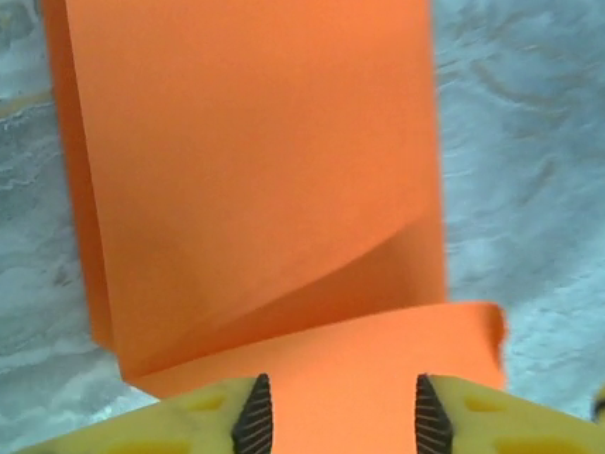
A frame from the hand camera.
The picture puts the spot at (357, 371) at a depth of 148 mm.
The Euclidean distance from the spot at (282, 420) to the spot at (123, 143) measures 76 mm.
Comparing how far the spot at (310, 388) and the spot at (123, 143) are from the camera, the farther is the spot at (310, 388).
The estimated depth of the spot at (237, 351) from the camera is 129 mm.
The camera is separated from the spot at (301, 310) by 137 mm.
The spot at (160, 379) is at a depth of 120 mm.
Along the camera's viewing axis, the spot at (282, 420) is 138 mm out.
